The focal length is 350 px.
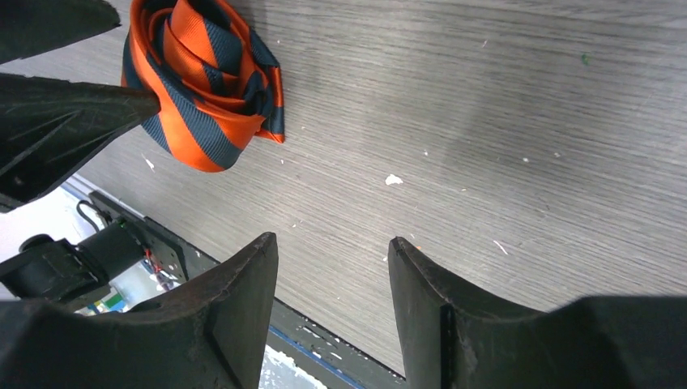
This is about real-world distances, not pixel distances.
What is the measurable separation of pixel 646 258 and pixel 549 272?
3.8cm

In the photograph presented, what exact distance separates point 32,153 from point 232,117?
0.305 ft

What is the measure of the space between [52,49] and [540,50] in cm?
25.3

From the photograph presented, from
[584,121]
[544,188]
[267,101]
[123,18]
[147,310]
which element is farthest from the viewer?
[123,18]

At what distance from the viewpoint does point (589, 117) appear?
128 millimetres

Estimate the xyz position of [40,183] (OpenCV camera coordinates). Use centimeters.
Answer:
(-14.5, -0.7, 16.8)

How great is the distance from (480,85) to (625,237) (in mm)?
86

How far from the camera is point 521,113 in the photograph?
140 millimetres

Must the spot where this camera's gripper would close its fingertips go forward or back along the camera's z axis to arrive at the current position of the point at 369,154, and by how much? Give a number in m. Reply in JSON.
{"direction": "forward", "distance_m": 0.044}

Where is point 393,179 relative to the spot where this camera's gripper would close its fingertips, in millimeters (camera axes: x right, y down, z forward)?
(33, -29, 44)

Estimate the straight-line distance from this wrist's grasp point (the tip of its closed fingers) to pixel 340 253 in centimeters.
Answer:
10.9

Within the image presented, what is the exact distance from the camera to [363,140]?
191 millimetres

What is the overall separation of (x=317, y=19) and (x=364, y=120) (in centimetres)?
5.4

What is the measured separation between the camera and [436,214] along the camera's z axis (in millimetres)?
190

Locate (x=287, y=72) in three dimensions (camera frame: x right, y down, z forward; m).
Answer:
(-0.029, -0.071, 0.195)

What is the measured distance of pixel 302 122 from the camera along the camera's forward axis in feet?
0.688

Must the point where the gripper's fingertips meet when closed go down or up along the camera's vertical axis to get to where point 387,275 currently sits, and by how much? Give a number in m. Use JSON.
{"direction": "down", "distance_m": 0.034}

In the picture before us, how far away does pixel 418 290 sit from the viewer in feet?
0.305

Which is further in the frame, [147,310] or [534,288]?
[534,288]

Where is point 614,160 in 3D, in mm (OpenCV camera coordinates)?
(104, -14, 130)

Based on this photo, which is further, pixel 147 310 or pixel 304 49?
pixel 304 49

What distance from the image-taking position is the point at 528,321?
43 mm

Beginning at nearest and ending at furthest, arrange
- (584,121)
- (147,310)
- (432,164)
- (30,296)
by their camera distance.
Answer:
(147,310) → (584,121) → (432,164) → (30,296)

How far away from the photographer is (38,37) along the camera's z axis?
191mm

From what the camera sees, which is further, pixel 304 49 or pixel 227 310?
pixel 304 49

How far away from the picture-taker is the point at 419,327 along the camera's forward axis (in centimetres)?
9.2
